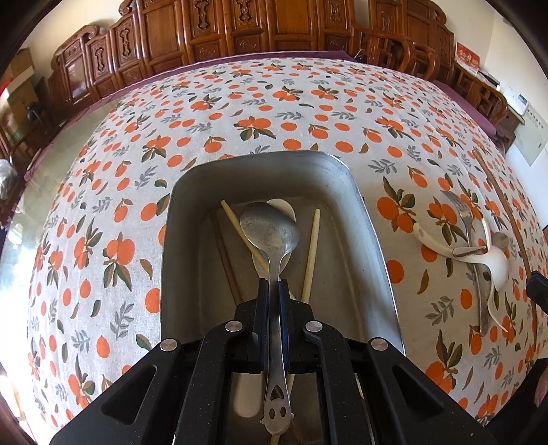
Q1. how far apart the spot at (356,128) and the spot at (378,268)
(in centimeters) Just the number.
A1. 21.9

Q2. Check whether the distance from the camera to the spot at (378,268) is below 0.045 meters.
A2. No

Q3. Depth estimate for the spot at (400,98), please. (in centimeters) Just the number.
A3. 31.3

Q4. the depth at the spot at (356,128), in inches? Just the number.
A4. 9.6

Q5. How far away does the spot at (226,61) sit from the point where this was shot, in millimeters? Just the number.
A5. 737

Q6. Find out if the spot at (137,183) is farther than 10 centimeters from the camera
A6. Yes

